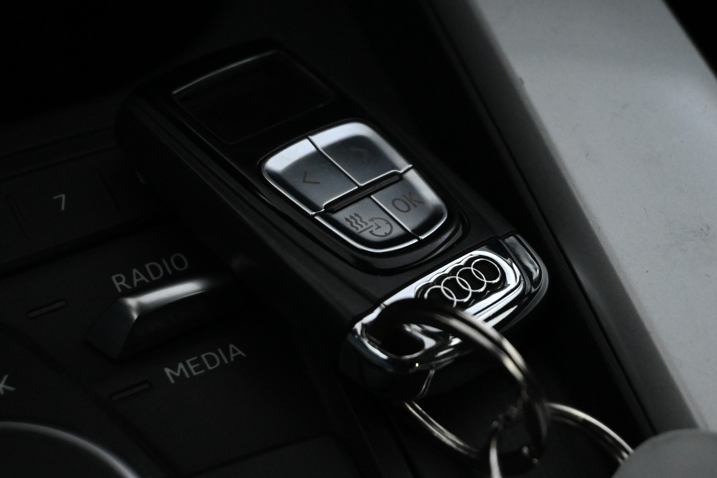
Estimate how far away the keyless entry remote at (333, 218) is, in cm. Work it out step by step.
Endpoints: (164, 74), (476, 367)
Physical size ≈ 7.7 cm
Size in the image = sqrt((476 - 164)^2 + (367 - 74)^2) = 428 px
Focal length ≈ 1530 px
Depth = focal length * physical size / size in the image = 1530 * 7.7 / 428 = 27.5 cm
